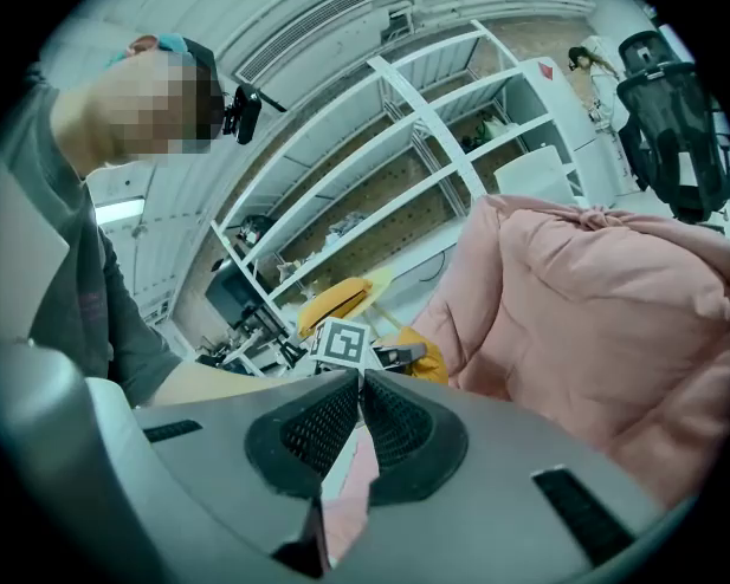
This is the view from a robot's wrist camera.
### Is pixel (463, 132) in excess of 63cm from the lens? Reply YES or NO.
YES.

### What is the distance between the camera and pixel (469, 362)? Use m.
It's about 0.469m away.

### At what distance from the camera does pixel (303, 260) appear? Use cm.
The camera is 155.8cm from pixel (303, 260).

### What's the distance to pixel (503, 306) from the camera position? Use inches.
Depth: 13.8in.

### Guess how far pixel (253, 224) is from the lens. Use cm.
Roughly 132.1cm.

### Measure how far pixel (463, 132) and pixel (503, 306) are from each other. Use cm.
Approximately 191.1cm.

